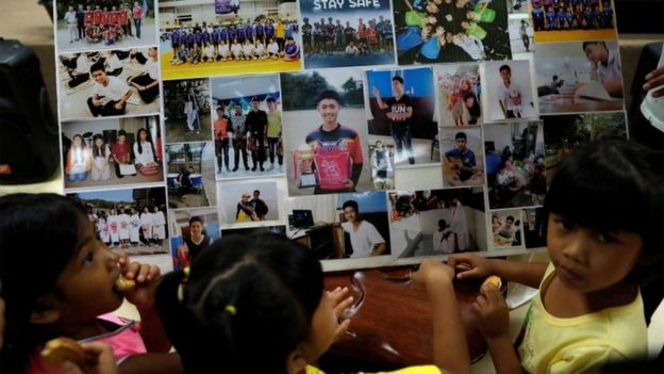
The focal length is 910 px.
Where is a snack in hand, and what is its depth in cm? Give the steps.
Location: (63, 352)
Endpoints: (42, 350), (84, 355)
Span in the image = √((84 − 42)² + (355 − 350)²) = 42 px
True span ≈ 5.0 cm
Depth = focal length × true span ÷ span in the image = 910 × 5.0 ÷ 42 = 108.3 cm
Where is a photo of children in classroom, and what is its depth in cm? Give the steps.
Location: (109, 83)
Endpoints: (60, 87), (158, 79)
Span in the image = √((158 − 60)² + (87 − 79)²) = 98 px
True span ≈ 16.4 cm
Depth = focal length × true span ÷ span in the image = 910 × 16.4 ÷ 98 = 152.3 cm
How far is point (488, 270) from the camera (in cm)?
145.7
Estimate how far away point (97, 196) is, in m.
1.52
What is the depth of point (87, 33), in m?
1.51
